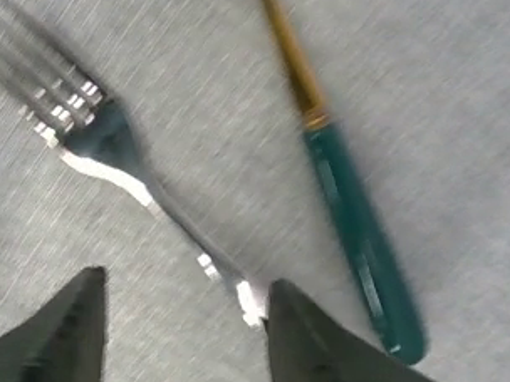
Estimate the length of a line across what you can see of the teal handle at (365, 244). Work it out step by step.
Real span ≈ 1.4 cm
Endpoints: (344, 253), (386, 237)
Apparent span = √((386 − 344)² + (253 − 237)²) = 45 px
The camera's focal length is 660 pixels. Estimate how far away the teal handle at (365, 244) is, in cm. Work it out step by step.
Depth = focal length × real span ÷ apparent span = 660 × 1.4 ÷ 45 = 20.5 cm
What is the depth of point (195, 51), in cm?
18.7
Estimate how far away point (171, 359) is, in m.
0.209
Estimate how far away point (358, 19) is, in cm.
18.8
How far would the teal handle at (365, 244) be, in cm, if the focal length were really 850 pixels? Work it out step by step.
Depth = focal length × real span ÷ apparent span = 850 × 1.4 ÷ 45 = 26.4 cm
